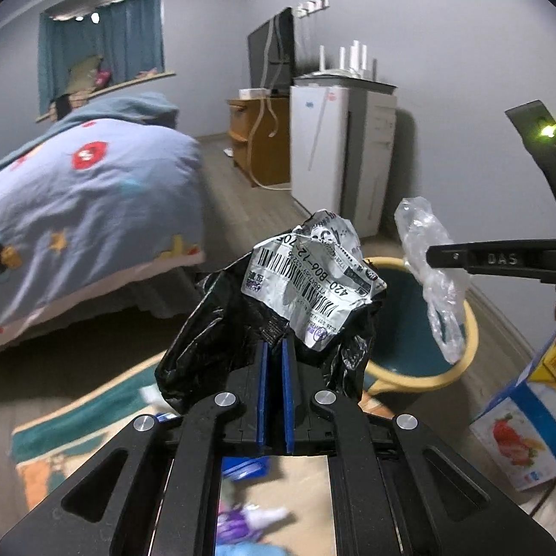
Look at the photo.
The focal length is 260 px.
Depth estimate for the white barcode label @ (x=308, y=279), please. about 13.7 cm
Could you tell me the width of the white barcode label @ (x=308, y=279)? about 5.9 cm
